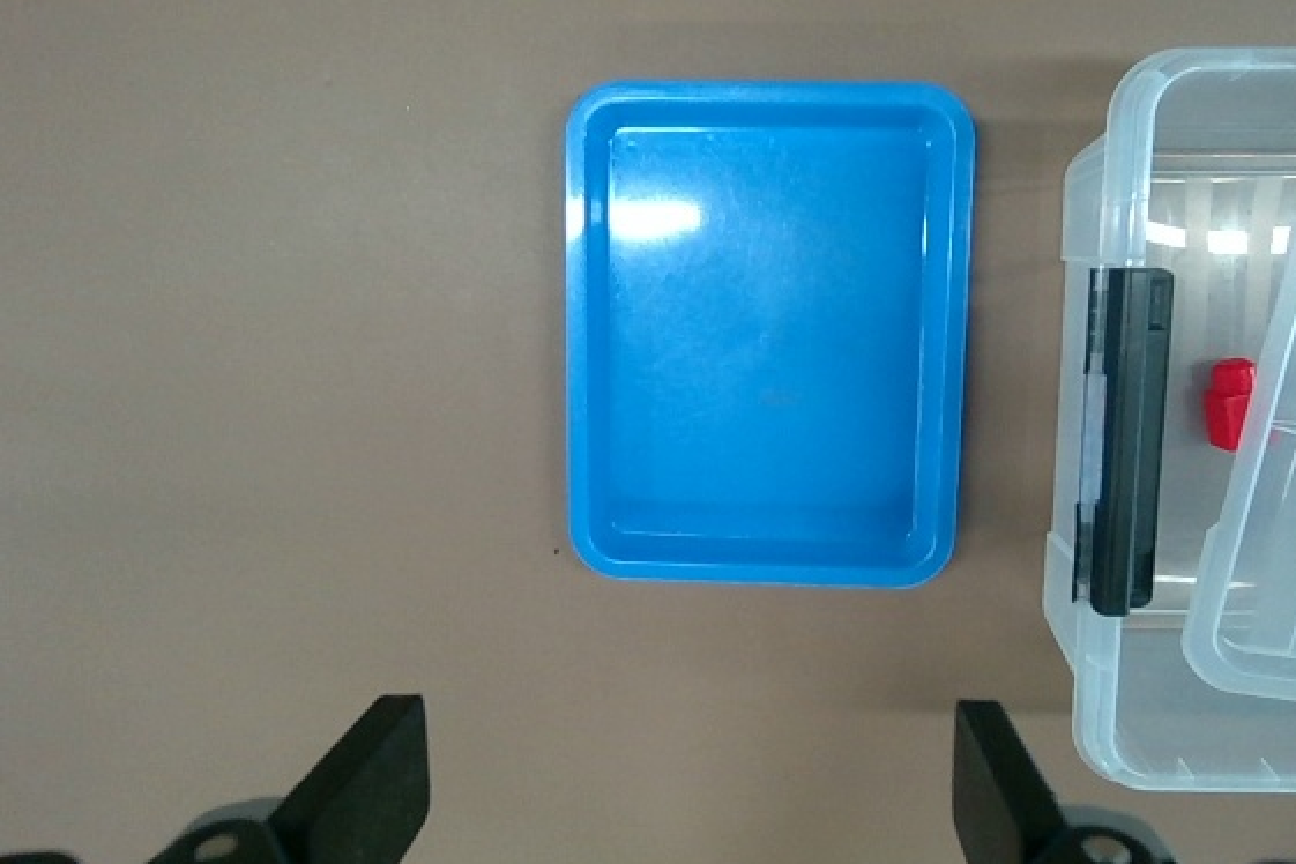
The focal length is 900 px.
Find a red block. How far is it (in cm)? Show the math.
Location: (1223, 400)
Edge pixels: (1215, 444), (1235, 359)
Span in pixels = √((1235 − 1215)² + (444 − 359)²) = 87 px
Physical span ≈ 5.8 cm
Distance = focal length × physical span / span in pixels = 900 × 5.8 / 87 = 60.0 cm
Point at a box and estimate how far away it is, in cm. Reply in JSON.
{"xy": [1112, 728], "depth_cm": 48.5}
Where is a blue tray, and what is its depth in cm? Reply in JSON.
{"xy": [590, 315], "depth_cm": 61.2}
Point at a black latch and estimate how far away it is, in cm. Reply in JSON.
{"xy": [1126, 440], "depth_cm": 45.0}
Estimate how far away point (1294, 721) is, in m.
0.539
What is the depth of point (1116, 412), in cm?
45.0
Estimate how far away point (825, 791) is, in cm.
67.3
